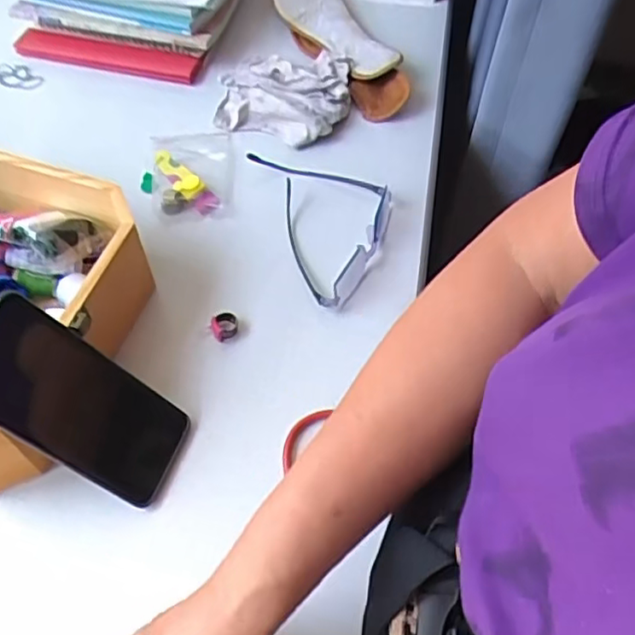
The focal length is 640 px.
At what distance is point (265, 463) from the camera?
0.491 metres

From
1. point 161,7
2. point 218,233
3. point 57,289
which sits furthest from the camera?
point 161,7

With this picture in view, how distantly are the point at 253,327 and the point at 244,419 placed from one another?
0.082 metres

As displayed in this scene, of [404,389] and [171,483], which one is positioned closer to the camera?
[404,389]

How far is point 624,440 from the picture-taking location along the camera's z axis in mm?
196

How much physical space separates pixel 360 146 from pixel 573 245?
45.0 cm

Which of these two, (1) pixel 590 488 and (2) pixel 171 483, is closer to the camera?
(1) pixel 590 488

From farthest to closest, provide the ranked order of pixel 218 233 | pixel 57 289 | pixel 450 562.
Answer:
1. pixel 218 233
2. pixel 57 289
3. pixel 450 562

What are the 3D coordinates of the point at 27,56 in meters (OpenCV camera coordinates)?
(-0.330, -0.297, 0.732)

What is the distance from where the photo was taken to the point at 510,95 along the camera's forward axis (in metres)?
0.706

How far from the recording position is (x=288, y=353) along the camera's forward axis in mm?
529

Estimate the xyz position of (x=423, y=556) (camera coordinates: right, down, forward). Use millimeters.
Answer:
(50, 114, 304)

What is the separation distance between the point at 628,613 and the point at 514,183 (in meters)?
0.803

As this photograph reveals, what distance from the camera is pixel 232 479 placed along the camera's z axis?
480 millimetres

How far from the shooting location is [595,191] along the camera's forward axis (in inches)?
10.19

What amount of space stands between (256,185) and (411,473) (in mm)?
387

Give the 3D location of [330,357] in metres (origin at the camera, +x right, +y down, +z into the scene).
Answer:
(0.011, 0.033, 0.532)

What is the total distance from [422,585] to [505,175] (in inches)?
27.56

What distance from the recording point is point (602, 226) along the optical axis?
260 mm

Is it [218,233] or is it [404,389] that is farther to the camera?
[218,233]

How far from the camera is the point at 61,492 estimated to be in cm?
46.1

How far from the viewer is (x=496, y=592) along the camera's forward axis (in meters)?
0.257

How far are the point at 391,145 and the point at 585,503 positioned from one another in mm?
580
